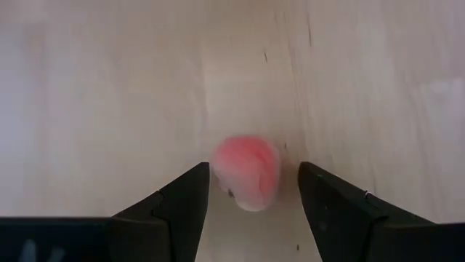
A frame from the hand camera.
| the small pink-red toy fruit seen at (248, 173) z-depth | 10 cm. |
